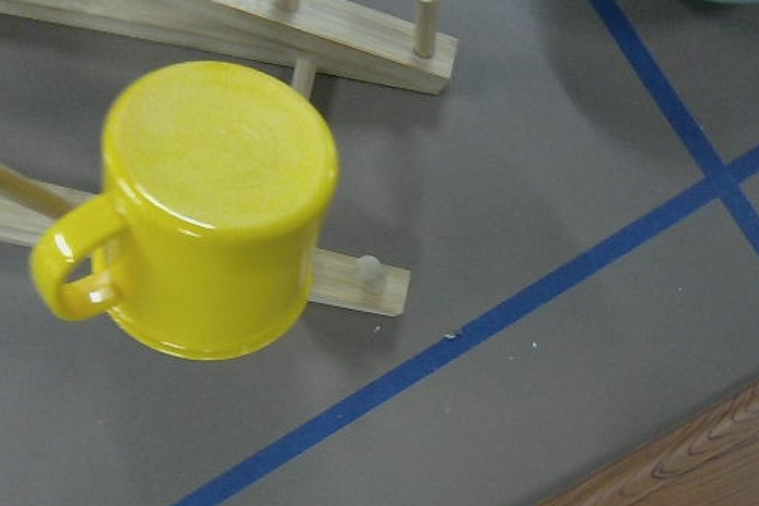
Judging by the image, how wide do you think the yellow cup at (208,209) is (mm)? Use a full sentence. The yellow cup at (208,209) is approximately 63mm in width.
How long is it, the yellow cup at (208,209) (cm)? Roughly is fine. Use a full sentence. The true length of the yellow cup at (208,209), not its pixel size, is 10cm.
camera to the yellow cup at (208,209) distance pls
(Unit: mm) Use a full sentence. In this image, the depth of the yellow cup at (208,209) is roughly 187mm.
